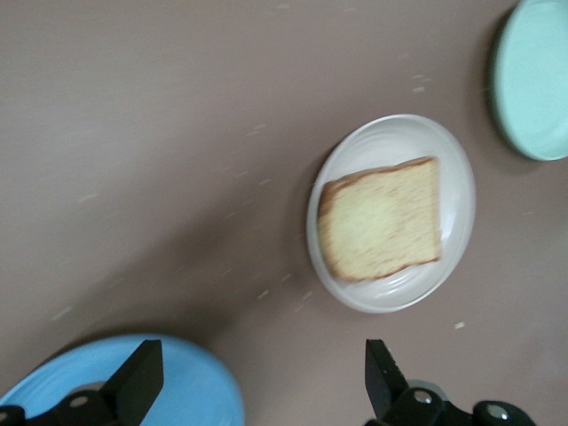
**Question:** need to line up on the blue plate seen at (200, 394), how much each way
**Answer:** Move the gripper 7.0 cm to the left and 11.5 cm down.

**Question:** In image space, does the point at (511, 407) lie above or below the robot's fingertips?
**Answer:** In the photo, the point at (511, 407) is below the robot's fingertips.

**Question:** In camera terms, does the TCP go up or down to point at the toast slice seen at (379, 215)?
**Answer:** Up, toward the toast slice seen at (379, 215).

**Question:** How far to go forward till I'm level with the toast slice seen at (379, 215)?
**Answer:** I'd say 18.5 cm.

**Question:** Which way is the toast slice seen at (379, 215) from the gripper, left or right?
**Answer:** The toast slice seen at (379, 215)? right.

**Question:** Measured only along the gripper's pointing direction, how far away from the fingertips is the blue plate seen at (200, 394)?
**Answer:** Approx. 14.2 cm.

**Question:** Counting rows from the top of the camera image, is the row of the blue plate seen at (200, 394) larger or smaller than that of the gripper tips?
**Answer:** The row number is larger for the blue plate seen at (200, 394).

